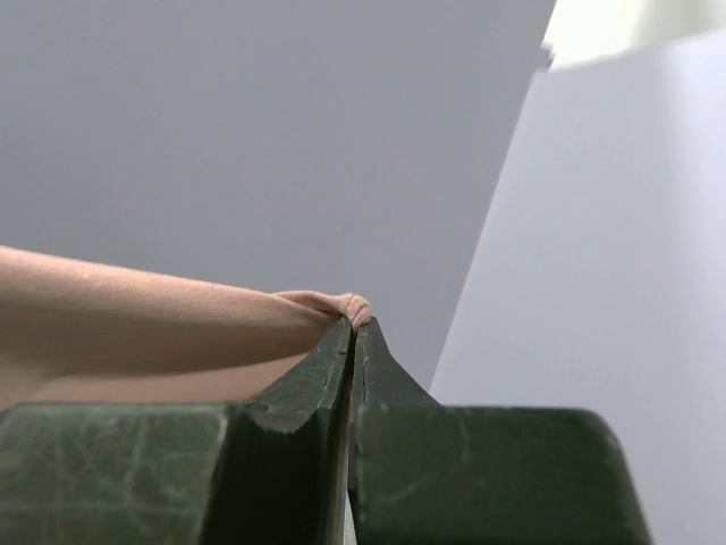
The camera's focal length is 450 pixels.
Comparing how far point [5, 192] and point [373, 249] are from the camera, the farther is point [373, 249].
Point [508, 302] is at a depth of 70 cm.
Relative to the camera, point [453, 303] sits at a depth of 83 cm.
